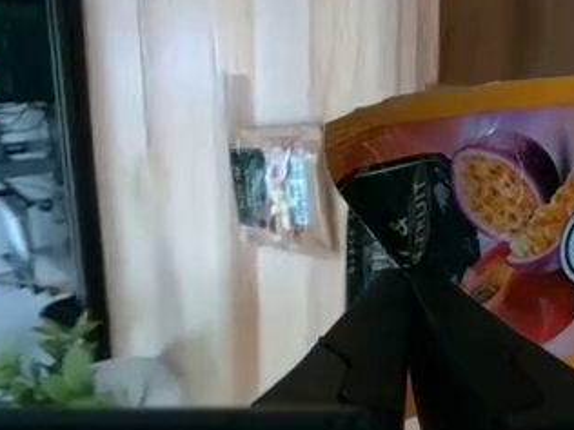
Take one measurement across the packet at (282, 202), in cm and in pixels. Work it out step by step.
Real span ≈ 6.4 cm
Edges: (273, 127), (288, 250)
Apparent span = √((288 − 273)² + (250 − 127)²) = 124 px
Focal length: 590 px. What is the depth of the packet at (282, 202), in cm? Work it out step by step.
Distance from the camera = focal length × real span ÷ apparent span = 590 × 6.4 ÷ 124 = 30.5 cm
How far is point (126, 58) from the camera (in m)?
0.42
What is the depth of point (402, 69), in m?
0.24
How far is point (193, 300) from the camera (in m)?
0.41
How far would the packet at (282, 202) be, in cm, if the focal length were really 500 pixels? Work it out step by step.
Distance from the camera = focal length × real span ÷ apparent span = 500 × 6.4 ÷ 124 = 25.8 cm
